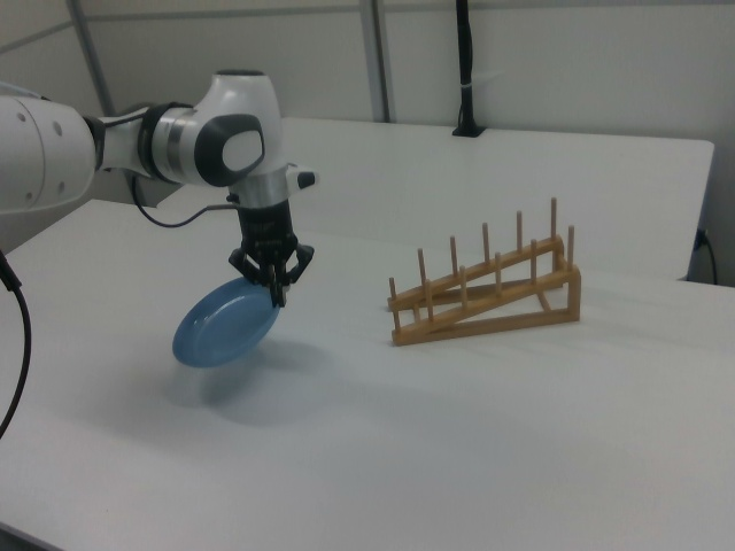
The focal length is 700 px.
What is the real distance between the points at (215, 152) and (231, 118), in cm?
5.2
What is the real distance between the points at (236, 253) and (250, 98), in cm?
25.0
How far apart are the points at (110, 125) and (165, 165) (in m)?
0.079
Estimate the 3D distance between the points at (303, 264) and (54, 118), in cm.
44.6
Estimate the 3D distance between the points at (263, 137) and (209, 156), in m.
0.102
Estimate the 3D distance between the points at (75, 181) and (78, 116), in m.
0.067
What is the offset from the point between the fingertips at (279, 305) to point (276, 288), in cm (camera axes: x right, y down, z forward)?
-0.4, -2.7, -1.0
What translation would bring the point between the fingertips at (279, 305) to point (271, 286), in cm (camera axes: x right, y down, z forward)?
-0.8, -3.1, -2.9
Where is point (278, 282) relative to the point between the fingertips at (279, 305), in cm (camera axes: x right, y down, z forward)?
0.3, -3.6, -3.4
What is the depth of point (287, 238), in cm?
101.7
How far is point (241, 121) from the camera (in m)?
0.869
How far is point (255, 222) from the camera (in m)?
0.979
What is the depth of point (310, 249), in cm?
104.0
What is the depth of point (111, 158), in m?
0.855
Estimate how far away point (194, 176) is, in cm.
85.6
